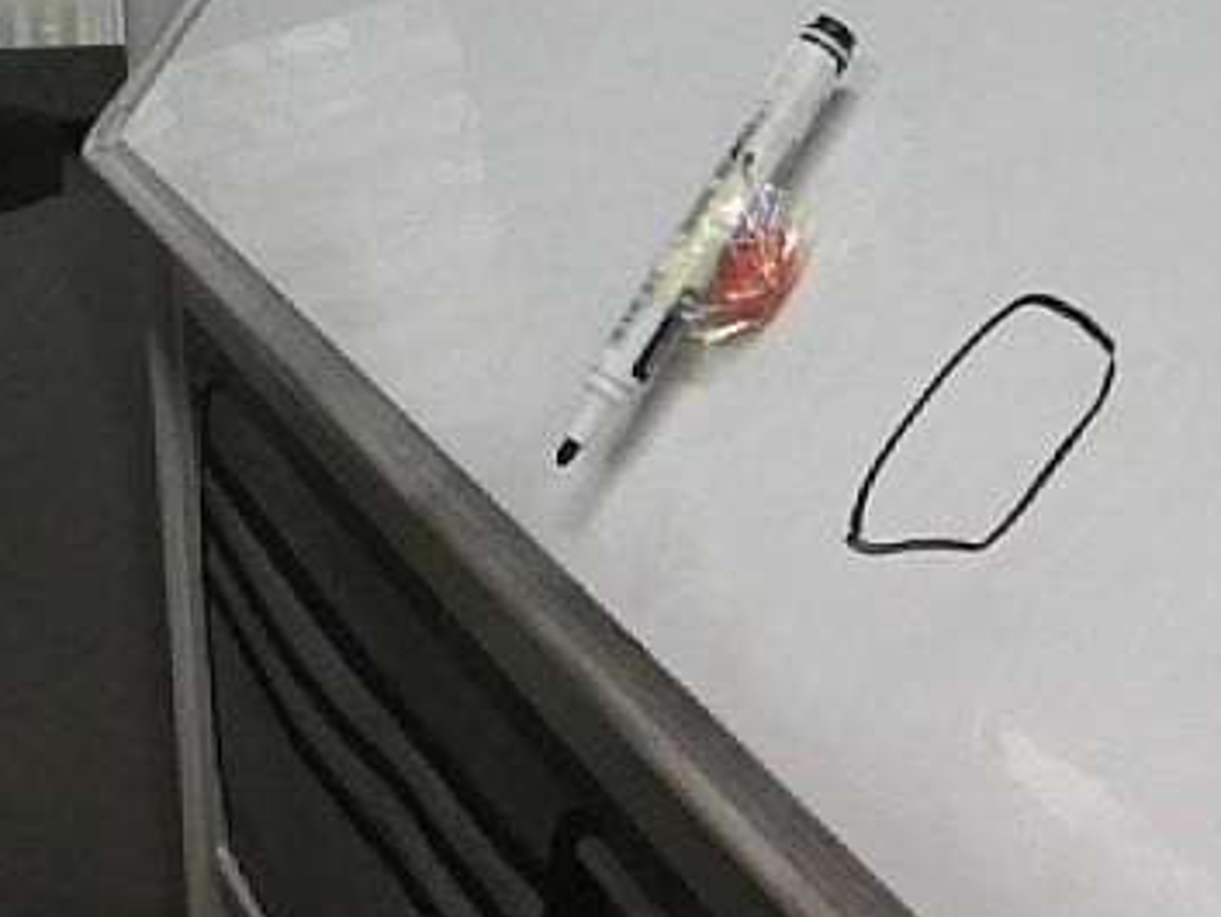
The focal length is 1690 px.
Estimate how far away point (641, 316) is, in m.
0.45
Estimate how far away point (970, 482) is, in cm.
38.4
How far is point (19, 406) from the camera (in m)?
1.03
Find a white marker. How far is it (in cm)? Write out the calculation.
Position in the image: (804, 77)
Endpoints: (565, 465), (839, 25)
Size in pixels = sqrt((839 - 565)^2 + (465 - 25)^2) = 518 px
Physical size: about 13.5 cm
Distance from the camera = focal length * physical size / size in pixels = 1690 * 13.5 / 518 = 44.0 cm
